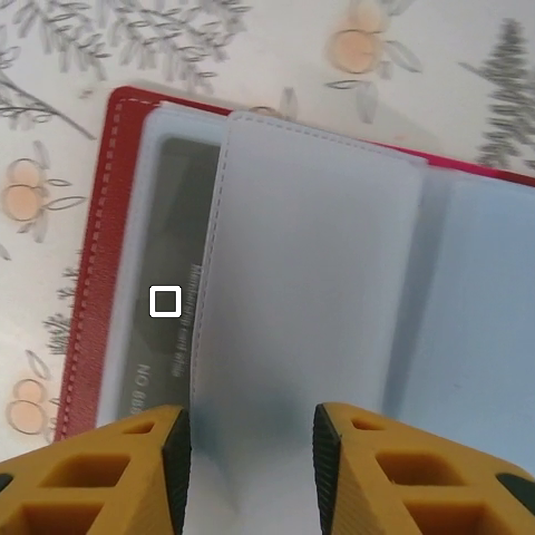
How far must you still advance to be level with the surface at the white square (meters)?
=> 0.030 metres
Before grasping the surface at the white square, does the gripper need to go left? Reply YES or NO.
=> YES
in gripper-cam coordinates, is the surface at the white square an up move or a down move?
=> Up
